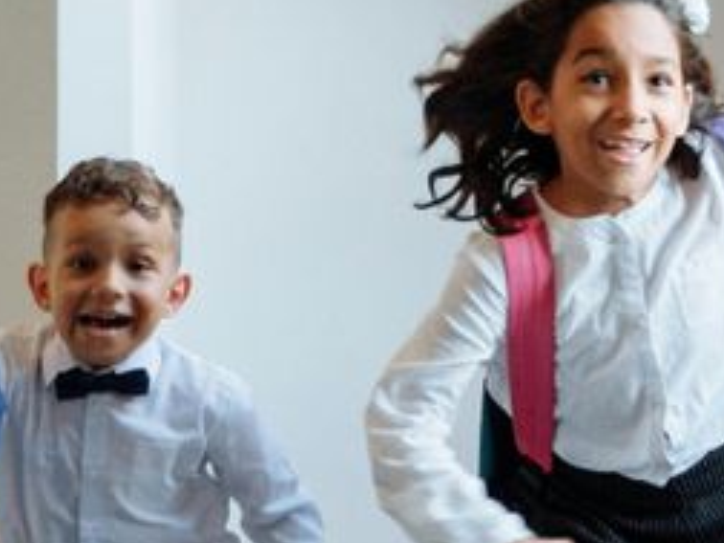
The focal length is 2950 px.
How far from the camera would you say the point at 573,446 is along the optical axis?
3.05 meters

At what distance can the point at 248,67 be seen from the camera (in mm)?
5402

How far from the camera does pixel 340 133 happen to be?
5.39 metres

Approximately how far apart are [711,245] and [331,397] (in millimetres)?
2389

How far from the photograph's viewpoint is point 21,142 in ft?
17.1

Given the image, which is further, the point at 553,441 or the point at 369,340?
the point at 369,340

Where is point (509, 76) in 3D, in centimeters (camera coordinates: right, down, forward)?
(16, -21, 319)

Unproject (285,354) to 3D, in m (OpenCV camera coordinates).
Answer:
(-0.13, 0.15, 5.38)

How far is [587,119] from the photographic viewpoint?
9.95 ft

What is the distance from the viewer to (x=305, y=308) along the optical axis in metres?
5.38

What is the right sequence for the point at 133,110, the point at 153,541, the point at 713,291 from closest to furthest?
the point at 713,291 → the point at 153,541 → the point at 133,110

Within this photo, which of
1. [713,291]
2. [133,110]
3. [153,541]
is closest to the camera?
[713,291]

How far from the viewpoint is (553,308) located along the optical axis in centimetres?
302

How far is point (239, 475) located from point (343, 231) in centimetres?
180

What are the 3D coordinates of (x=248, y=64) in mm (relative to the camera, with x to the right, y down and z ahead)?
(-201, -372, 5399)

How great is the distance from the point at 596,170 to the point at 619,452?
290 mm

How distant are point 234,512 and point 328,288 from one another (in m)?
0.45

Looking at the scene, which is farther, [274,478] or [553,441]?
[274,478]

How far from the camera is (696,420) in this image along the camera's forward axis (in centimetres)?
302

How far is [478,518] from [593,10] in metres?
0.57

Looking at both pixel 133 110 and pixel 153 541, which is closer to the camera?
pixel 153 541

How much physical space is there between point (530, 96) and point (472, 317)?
0.27 metres

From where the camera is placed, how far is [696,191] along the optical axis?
10.1 ft
